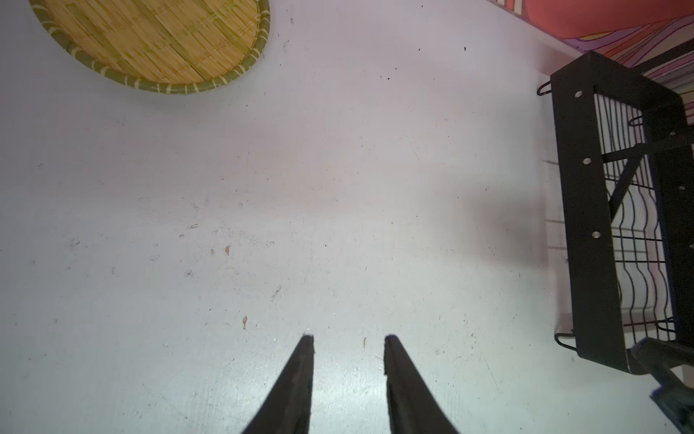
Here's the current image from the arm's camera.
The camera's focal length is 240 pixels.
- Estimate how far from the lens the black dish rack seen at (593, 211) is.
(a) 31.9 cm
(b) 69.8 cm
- a
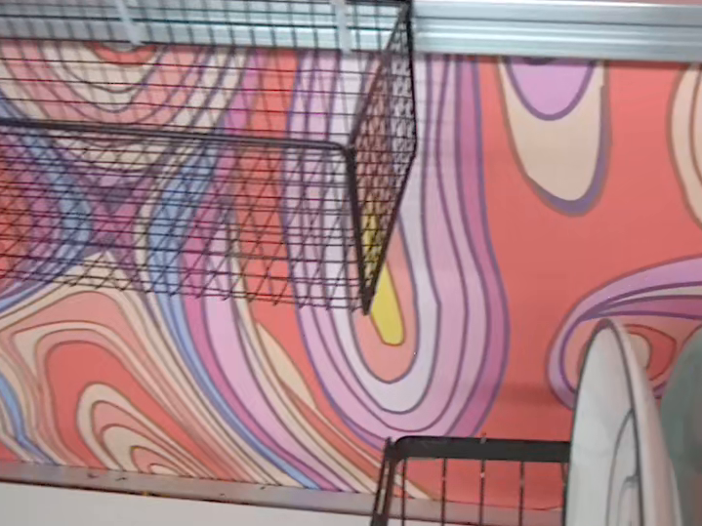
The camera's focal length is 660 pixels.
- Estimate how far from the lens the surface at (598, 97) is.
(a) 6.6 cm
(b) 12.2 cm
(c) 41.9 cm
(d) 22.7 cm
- c
